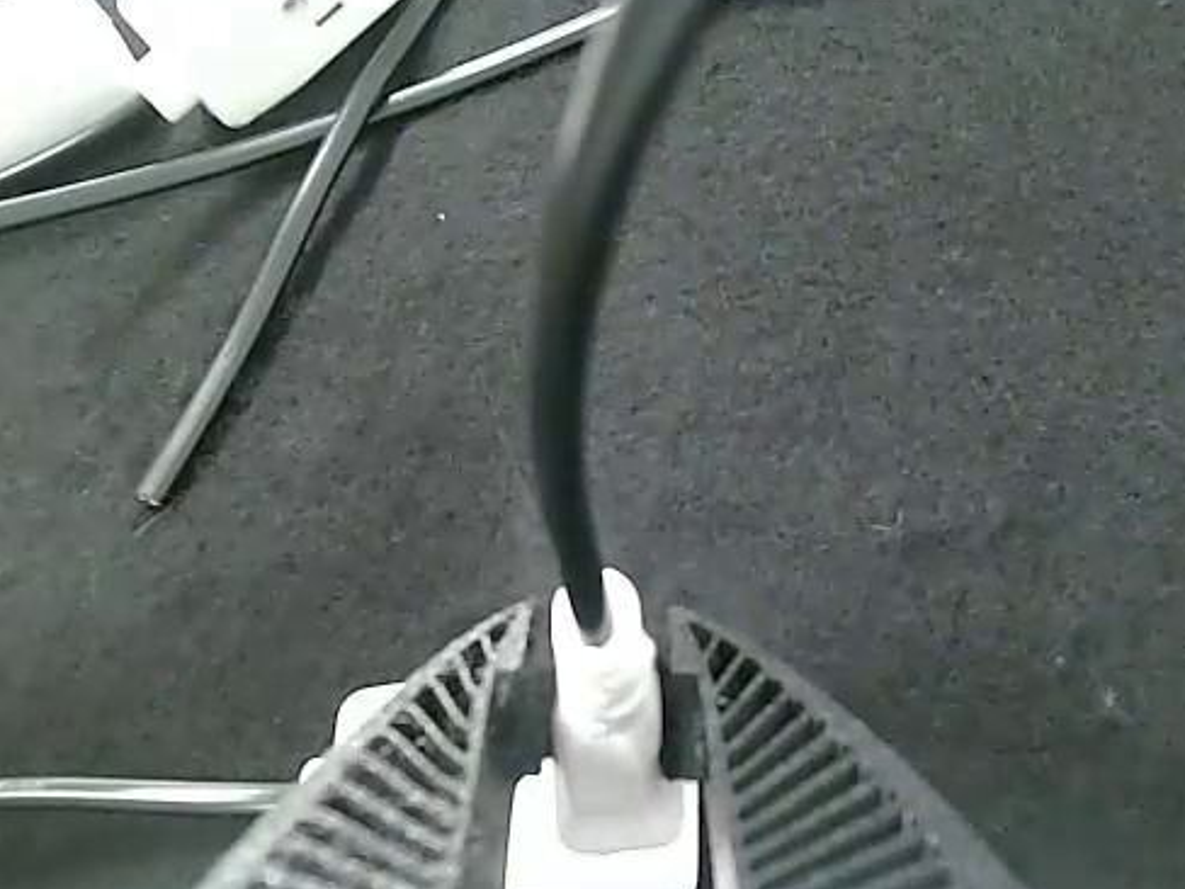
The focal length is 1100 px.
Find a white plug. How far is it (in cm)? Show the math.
Pixel: (241, 15)
Endpoints: (132, 27), (367, 27)
Size in the image = 367 - 132 = 235 px
Physical size ≈ 4.1 cm
Distance = focal length * physical size / size in the image = 1100 * 4.1 / 235 = 19.2 cm
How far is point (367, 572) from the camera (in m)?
0.175
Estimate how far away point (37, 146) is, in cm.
20.7
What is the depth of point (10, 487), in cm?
19.0
